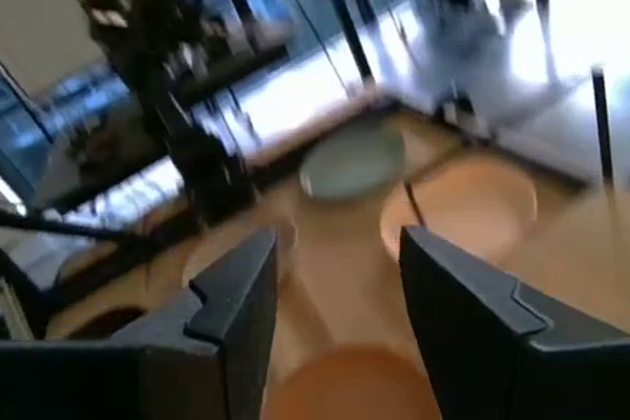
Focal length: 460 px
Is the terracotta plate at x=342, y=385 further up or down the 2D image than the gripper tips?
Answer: down
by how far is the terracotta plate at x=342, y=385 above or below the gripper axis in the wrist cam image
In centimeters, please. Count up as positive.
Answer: -31.2
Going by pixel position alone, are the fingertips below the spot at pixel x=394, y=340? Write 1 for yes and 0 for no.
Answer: 0
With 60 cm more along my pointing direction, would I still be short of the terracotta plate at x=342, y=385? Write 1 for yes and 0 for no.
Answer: 0
